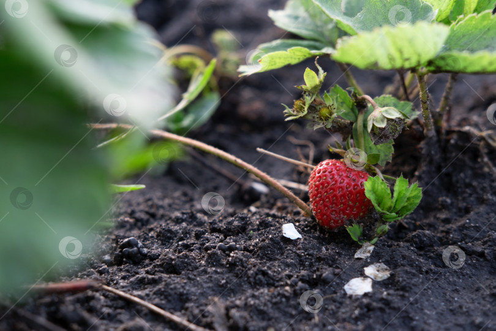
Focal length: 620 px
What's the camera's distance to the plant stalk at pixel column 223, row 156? around 32.2 cm
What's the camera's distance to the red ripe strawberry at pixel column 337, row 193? around 28.3 cm
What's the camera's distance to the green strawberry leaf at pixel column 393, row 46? around 25.4 cm
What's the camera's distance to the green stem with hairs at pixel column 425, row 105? around 30.1 cm
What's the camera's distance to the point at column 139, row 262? around 28.8 cm
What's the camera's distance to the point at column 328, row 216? around 28.7 cm
